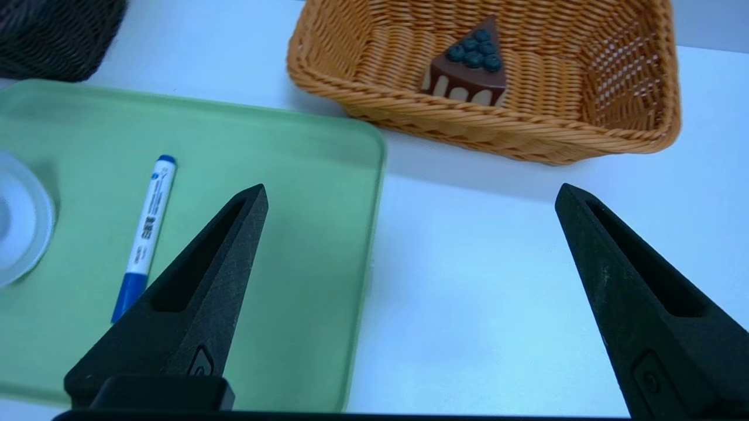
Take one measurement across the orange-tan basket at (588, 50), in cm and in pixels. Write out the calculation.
Physical span: about 28.4 cm
Opposite edges: (295, 82), (677, 82)
Span in the image = 677 - 295 = 382 px
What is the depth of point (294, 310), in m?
0.30
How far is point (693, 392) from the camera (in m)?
0.06
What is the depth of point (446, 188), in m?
0.35
